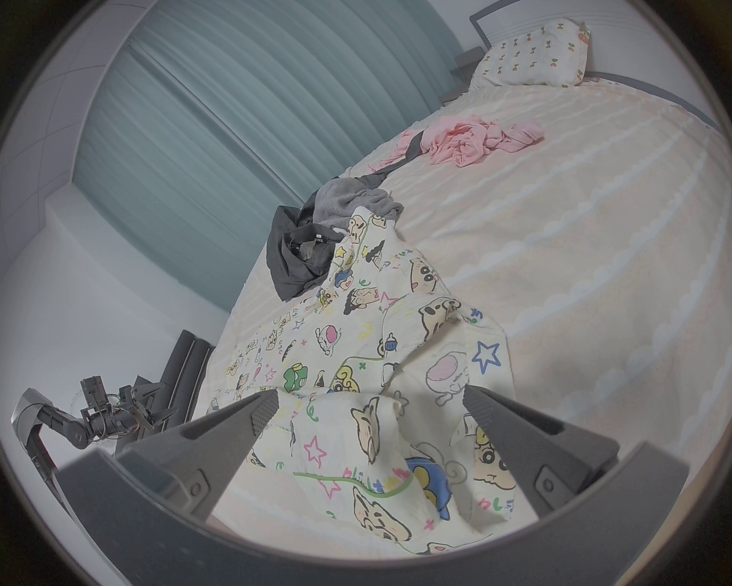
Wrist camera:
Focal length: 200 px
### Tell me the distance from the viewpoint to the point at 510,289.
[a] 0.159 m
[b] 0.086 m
[a] 0.159 m

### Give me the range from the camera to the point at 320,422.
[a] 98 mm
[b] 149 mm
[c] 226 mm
[b] 149 mm

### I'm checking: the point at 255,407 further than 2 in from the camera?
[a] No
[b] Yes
[b] Yes

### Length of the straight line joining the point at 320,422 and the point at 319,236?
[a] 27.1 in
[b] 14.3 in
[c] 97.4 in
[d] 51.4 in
[b] 14.3 in

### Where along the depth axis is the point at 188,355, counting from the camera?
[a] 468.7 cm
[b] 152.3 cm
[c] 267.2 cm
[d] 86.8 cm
[b] 152.3 cm

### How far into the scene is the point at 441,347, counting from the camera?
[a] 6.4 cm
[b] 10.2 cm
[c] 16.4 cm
[c] 16.4 cm

